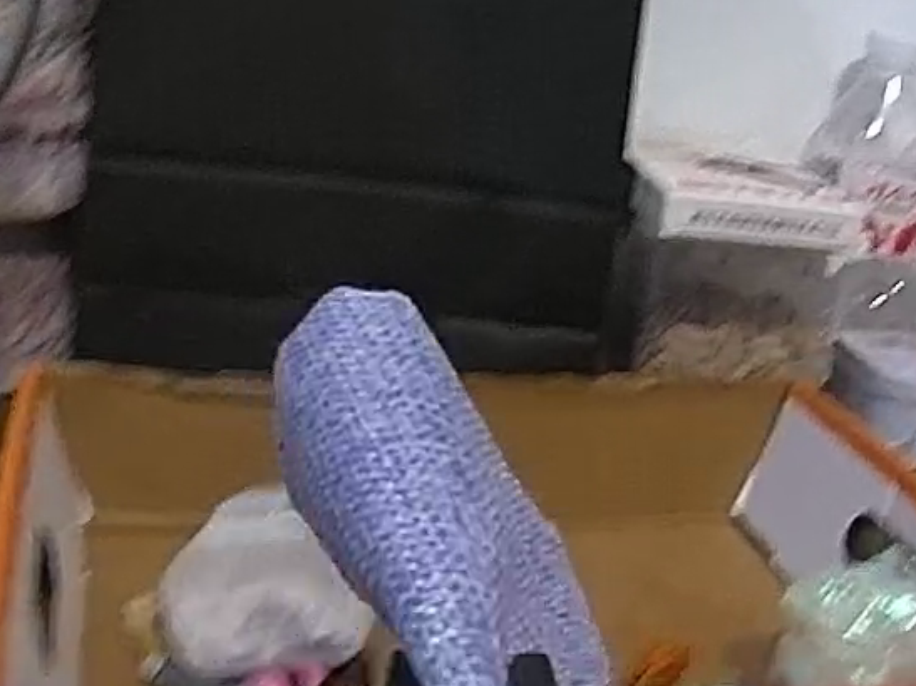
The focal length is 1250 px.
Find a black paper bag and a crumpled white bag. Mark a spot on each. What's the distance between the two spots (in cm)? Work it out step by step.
Black paper bag: pixel (382, 52), depth ≈ 55.9 cm
Crumpled white bag: pixel (257, 588), depth ≈ 38.1 cm
Offset across the image ≈ 21.9 cm
Depth offset = 55.9 - 38.1 = 17.8 cm
Distance = √(offset across the image² + depth offset²) = √(21.9² + 17.8²) = 28.2 cm
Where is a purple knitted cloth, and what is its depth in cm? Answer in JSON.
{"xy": [424, 504], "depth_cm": 14.4}
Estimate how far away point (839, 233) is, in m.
0.55
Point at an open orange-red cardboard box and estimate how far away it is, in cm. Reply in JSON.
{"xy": [690, 494], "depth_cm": 55.3}
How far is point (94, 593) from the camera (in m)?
0.45
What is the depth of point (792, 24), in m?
0.67
